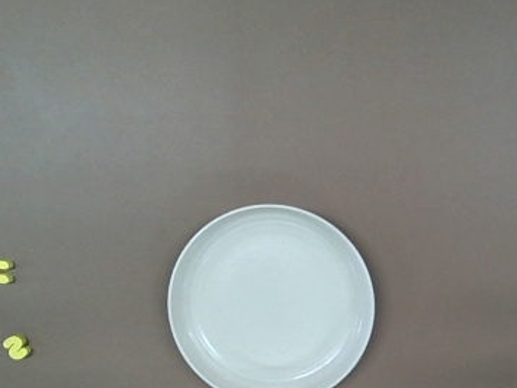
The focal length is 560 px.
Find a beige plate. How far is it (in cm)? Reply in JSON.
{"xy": [273, 304], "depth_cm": 55.8}
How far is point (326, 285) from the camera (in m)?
0.552
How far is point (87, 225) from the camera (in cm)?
55.3
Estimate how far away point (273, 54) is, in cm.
52.2
